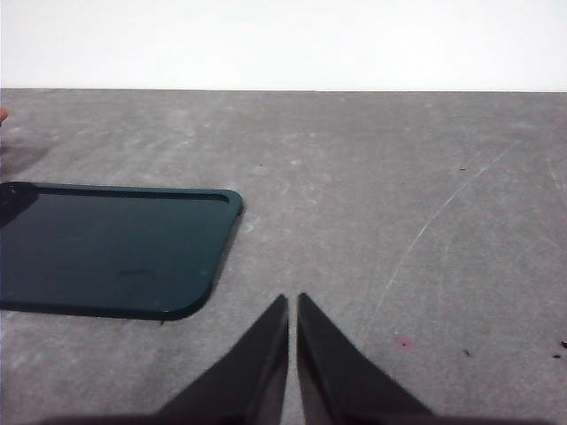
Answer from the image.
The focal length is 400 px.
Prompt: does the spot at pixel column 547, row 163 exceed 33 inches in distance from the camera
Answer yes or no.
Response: No

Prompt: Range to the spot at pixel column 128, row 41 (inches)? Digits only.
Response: 26.3

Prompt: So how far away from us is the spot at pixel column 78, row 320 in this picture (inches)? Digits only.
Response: 10.8

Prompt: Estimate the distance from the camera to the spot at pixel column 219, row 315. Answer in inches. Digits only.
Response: 10.7

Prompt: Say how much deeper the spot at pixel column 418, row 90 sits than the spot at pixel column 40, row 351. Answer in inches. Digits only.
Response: 16.3

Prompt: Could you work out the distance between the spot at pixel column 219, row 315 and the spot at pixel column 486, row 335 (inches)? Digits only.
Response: 6.9

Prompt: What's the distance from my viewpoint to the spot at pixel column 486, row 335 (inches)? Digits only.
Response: 10.0

